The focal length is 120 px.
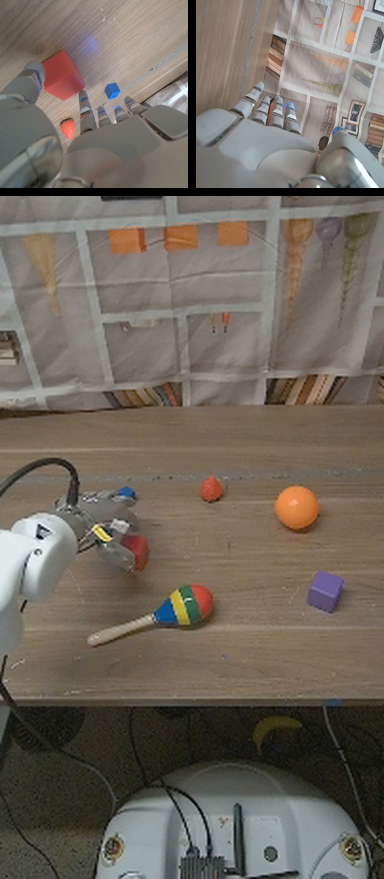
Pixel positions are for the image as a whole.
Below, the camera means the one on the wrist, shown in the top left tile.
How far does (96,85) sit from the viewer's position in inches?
10.40

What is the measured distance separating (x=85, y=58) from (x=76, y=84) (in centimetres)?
4.9

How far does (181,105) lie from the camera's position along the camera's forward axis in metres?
0.455

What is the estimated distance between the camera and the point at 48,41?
144 mm

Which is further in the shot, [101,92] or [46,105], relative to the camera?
[101,92]

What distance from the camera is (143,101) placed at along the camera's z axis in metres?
0.541

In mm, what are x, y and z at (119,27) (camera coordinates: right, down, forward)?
(37, -88, 169)

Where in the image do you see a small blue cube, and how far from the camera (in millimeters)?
(112,91), 271 millimeters

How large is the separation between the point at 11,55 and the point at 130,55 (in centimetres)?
18.9

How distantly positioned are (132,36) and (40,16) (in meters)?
0.137

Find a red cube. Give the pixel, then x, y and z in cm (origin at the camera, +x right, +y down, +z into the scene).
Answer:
(62, 76), at (-3.7, -2.0, 14.4)

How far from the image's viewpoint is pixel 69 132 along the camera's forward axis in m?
0.318

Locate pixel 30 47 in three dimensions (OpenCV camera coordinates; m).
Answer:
(-0.073, -0.049, 0.142)

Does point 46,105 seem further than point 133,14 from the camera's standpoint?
Yes

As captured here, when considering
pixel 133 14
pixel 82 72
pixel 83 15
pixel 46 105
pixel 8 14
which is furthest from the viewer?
pixel 46 105

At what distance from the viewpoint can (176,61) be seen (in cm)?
34.5

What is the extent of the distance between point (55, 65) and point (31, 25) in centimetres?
4.3

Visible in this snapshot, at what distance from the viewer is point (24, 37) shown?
0.132m

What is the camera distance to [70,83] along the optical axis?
0.153 meters
